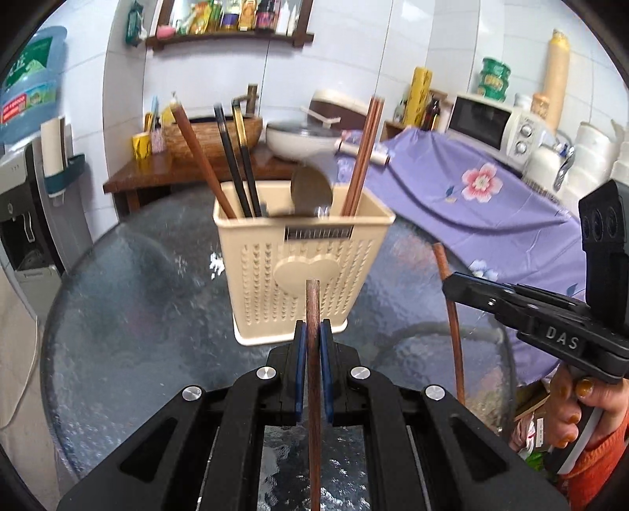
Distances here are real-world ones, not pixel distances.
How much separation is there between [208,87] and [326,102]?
0.559m

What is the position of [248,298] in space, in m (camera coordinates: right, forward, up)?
(-0.057, 0.203, -0.029)

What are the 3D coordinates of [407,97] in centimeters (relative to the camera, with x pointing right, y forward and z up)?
(53.3, 106.5, 96.0)

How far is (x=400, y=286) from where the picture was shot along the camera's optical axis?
367mm

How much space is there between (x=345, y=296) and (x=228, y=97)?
3.659ft

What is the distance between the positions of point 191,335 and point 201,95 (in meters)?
1.109

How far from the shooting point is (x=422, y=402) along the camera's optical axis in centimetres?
6.2

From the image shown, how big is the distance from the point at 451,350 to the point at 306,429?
0.716 feet

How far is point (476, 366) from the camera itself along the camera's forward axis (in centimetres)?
25.6

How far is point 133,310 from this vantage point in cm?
24.8

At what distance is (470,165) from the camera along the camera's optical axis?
70.4 cm

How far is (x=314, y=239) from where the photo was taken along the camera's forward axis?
0.180 meters

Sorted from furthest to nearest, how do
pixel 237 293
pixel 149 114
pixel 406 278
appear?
pixel 149 114, pixel 406 278, pixel 237 293

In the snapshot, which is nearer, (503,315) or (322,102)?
(503,315)

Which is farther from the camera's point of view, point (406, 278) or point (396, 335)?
point (406, 278)

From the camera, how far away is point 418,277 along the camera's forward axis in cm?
39.3

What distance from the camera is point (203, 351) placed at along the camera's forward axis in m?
0.232

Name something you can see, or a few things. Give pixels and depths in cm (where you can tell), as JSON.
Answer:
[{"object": "slim reddish-brown wooden chopstick", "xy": [313, 354], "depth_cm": 11.2}, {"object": "round textured glass table", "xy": [130, 315]}, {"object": "cream perforated plastic utensil holder", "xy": [299, 267], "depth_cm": 19.4}]
